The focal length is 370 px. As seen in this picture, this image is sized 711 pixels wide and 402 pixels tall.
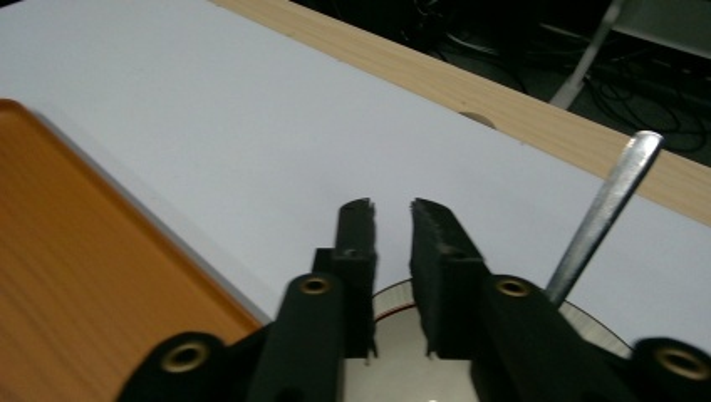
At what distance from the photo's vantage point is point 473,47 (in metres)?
1.491

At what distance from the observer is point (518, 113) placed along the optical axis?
0.359 meters

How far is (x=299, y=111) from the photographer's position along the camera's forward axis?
12.93 inches

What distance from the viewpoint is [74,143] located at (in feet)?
1.000

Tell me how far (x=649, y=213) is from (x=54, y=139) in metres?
0.462

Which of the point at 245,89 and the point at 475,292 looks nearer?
the point at 475,292

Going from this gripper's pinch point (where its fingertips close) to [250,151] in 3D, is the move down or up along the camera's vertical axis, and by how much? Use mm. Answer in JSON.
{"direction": "up", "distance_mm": 47}

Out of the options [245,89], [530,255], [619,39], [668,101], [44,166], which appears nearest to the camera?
[530,255]

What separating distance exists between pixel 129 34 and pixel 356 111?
29.3 cm

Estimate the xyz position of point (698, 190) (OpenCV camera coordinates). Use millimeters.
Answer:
(284, -9, 299)

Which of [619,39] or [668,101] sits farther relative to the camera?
[619,39]

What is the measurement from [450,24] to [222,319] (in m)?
1.576

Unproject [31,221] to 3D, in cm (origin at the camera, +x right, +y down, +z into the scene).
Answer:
(-22.7, 1.5, 25.4)

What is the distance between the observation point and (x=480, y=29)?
1.525 m

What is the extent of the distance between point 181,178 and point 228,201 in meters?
0.047

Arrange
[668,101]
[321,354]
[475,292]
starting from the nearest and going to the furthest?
[321,354] → [475,292] → [668,101]

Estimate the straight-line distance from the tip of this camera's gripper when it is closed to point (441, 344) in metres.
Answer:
0.044

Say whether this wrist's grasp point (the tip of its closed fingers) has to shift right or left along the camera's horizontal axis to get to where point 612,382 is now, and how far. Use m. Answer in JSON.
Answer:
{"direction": "right", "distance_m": 0.025}

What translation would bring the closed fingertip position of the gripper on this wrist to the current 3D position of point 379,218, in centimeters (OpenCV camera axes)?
(0.9, 0.6, 14.5)

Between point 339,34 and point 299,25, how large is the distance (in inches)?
2.12

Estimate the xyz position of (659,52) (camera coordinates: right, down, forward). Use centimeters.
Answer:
(122.0, -59.4, 144.9)

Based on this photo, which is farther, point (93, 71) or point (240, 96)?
point (93, 71)

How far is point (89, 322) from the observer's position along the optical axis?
21.0 centimetres

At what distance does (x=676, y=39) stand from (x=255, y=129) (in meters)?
1.444

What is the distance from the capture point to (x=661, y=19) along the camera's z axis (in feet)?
3.726

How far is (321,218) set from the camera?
258 mm

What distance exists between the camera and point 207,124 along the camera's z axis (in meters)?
0.317
